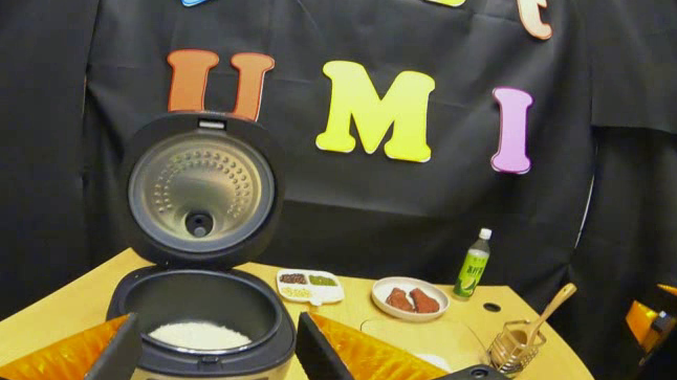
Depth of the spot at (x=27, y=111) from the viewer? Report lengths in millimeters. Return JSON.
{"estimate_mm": 554}
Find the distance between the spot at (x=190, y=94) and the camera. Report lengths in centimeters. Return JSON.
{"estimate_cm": 84.5}
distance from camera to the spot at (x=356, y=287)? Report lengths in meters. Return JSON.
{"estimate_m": 0.818}
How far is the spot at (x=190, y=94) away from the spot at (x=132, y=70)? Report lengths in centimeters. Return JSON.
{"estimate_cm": 20.5}
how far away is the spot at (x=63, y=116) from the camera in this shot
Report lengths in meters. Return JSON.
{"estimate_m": 0.677}
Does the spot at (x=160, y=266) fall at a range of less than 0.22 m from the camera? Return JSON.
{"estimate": false}
